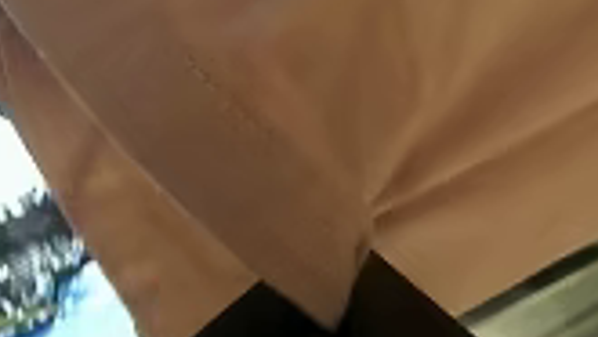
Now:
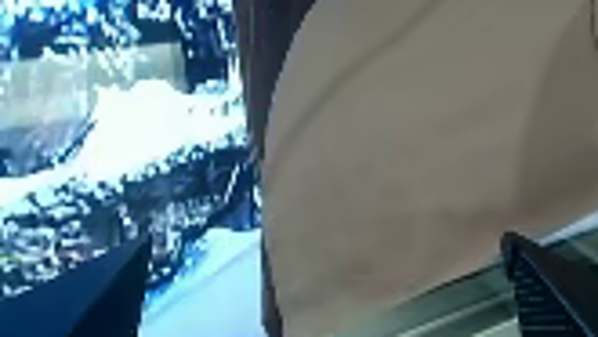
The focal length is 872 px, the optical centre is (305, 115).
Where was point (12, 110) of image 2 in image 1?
out of view
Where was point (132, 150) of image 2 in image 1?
out of view
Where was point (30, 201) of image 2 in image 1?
out of view
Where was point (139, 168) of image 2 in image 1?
[0, 217]
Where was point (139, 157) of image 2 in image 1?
out of view
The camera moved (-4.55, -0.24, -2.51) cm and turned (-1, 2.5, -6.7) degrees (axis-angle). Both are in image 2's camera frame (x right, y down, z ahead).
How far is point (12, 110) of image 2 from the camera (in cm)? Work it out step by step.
Same point in image 1: out of view, so can't triangulate
Depth ≈ 22.7 cm
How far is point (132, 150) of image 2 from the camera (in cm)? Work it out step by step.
Same point in image 1: out of view, so can't triangulate
Depth ≈ 25.2 cm
